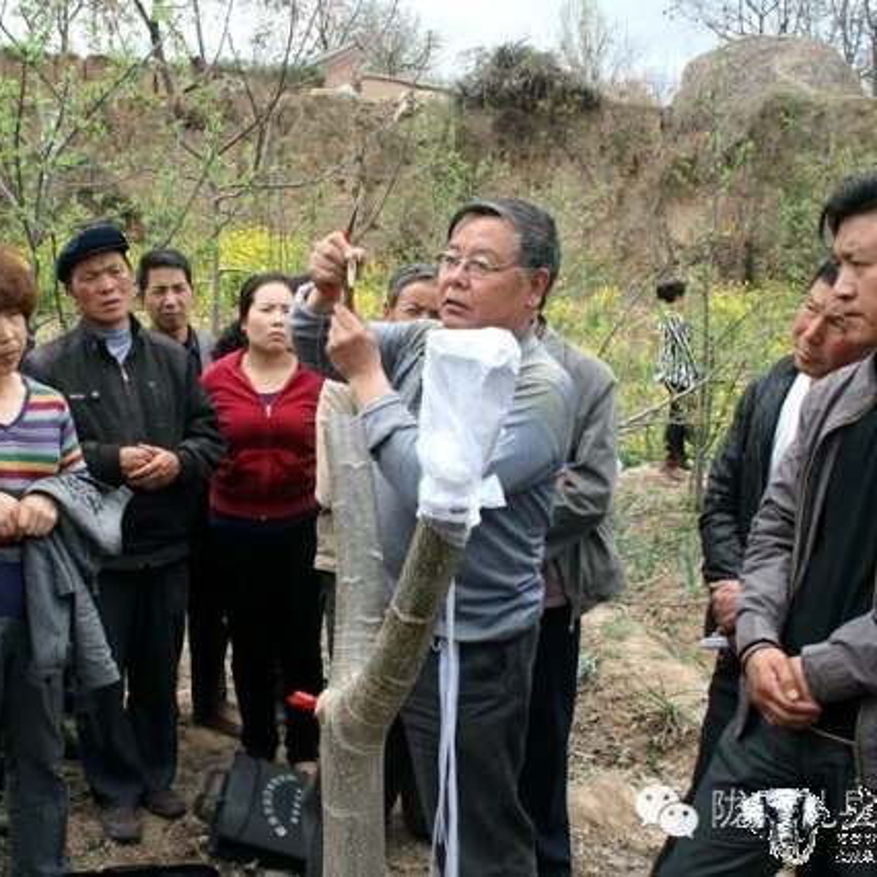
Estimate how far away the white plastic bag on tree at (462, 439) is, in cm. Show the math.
Edge pixels: (475, 329), (453, 523)
Actual size ≈ 19.1 cm
Size in the image = √((475 - 453)² + (523 - 329)²) = 195 px
Focal length ≈ 1010 px
Depth = focal length × actual size / size in the image = 1010 × 19.1 / 195 = 98.9 cm
